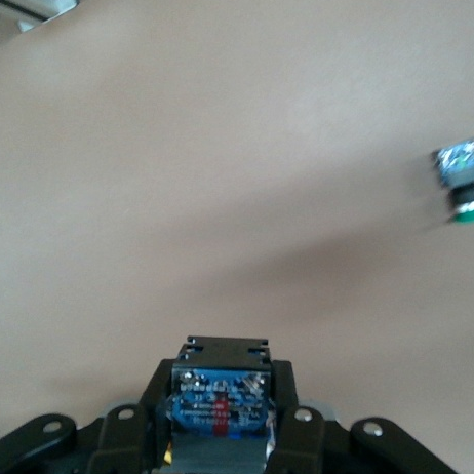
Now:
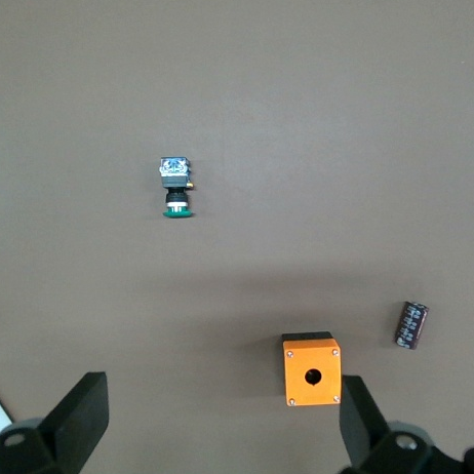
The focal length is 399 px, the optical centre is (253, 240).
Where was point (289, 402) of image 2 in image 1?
out of view
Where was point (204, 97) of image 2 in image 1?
[471, 47]
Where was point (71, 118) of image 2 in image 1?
[296, 136]
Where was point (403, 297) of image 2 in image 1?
out of view
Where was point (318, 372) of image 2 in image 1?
out of view
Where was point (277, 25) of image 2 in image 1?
out of view
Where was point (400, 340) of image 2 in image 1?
out of view
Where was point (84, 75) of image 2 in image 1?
[298, 76]
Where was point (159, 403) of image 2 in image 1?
out of view
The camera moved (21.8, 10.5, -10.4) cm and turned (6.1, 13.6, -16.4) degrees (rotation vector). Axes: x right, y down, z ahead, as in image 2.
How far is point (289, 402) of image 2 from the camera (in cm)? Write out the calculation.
In image 1: out of view, so can't triangulate
Depth by eye ≈ 51.8 cm
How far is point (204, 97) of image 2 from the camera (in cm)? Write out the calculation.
In image 1: (471, 47)
Lens distortion: small
With the camera's turn undone = (471, 47) rotated by (-6.1, -13.6, 16.4) degrees = (389, 160)
Parallax in x = 389 − 204 = 185 px
Pixels from centre = 389 − 253 = 136 px
Depth = (focal length × move right − pixels from centre × move ahead) / parallax = (399 × 21.8 − 136 × (-10.4)) / 185 = (8698.2 − (-1414.4)) / 185 = 10112.6 / 185 = 54.7 cm
